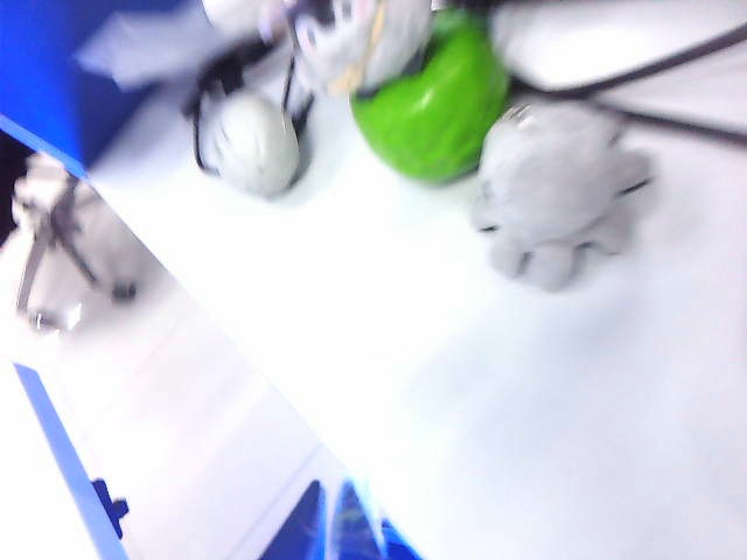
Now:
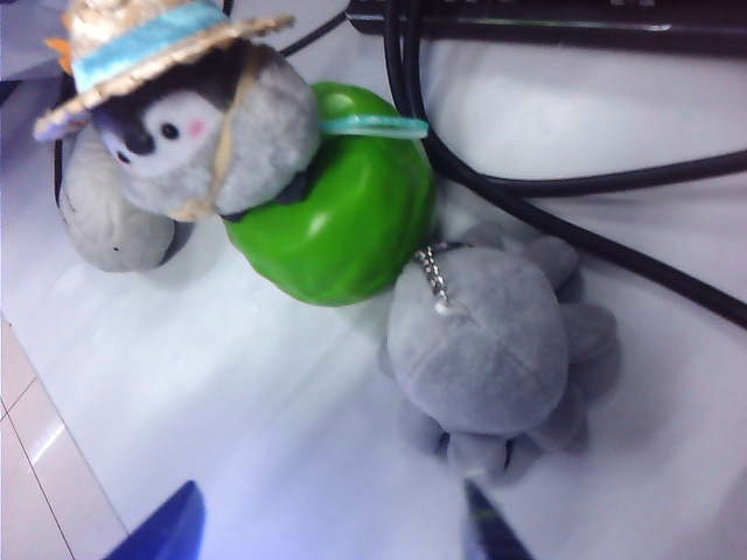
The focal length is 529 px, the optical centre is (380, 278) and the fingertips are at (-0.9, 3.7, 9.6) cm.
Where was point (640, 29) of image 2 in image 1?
out of view
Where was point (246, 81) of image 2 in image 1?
out of view
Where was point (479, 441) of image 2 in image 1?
[554, 246]
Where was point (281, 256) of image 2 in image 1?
[402, 120]
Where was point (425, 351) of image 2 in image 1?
[514, 157]
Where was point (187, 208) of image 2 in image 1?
[347, 73]
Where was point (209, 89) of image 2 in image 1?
out of view
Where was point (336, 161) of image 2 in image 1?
[442, 51]
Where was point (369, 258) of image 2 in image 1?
[465, 120]
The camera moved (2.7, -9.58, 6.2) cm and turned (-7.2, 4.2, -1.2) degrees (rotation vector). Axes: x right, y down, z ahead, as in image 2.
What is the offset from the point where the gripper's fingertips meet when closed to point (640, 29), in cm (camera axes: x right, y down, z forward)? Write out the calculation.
Match in image 1: out of view, so can't triangulate
Depth by eye ~ 19.8 cm
Right of the camera = (x - centre x) * depth / focal length = (640 - 380) * 19.8 / 529 = 9.7 cm
Down from the camera = (y - centre y) * depth / focal length = (29 - 278) * 19.8 / 529 = -9.3 cm
From the fingertips = (right, down, depth) - fingertips = (9.7, -9.3, 19.8) - (-0.9, 3.7, 9.6) = (10.6, -13.0, 10.2) cm
Would closing now pinch that exact spot? no
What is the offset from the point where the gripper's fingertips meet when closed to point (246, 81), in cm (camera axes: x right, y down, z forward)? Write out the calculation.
Match in image 1: out of view, so can't triangulate
Depth by eye ~ 13.4 cm
Right of the camera = (x - centre x) * depth / focal length = (246 - 380) * 13.4 / 529 = -3.4 cm
Down from the camera = (y - centre y) * depth / focal length = (81 - 278) * 13.4 / 529 = -5.0 cm
From the fingertips = (right, down, depth) - fingertips = (-3.4, -5.0, 13.4) - (-0.9, 3.7, 9.6) = (-2.5, -8.7, 3.8) cm
Would closing now pinch that exact spot? no
